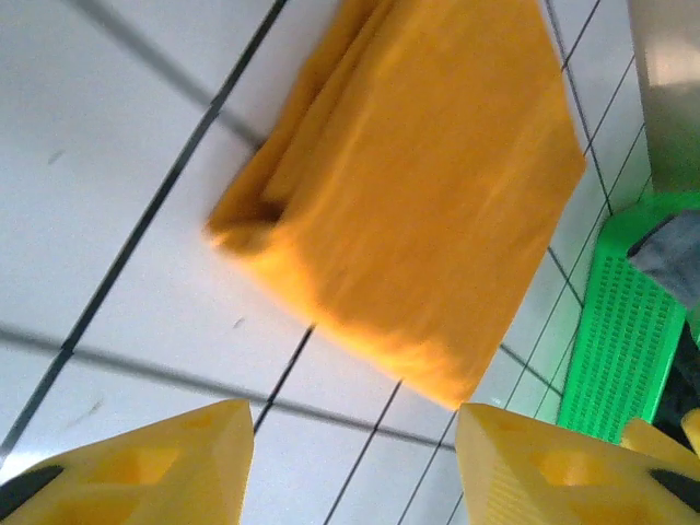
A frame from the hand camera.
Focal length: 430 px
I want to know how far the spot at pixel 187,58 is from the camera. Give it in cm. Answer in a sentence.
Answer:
From the viewpoint of this photo, the spot at pixel 187,58 is 14.6 cm away.
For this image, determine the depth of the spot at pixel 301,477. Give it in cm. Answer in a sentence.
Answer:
Measured from the camera, the spot at pixel 301,477 is 25.2 cm away.
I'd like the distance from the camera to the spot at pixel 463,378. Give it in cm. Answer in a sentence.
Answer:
The z-distance from the camera to the spot at pixel 463,378 is 27.3 cm.
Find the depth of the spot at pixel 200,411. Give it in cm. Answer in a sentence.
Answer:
In this image, the depth of the spot at pixel 200,411 is roughly 8.3 cm.
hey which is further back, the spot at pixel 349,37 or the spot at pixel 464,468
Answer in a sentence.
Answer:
In this photo, of the spot at pixel 349,37 and the spot at pixel 464,468, the more distant one is the spot at pixel 349,37.
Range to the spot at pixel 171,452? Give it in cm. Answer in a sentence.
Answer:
The picture puts the spot at pixel 171,452 at a depth of 7.1 cm.
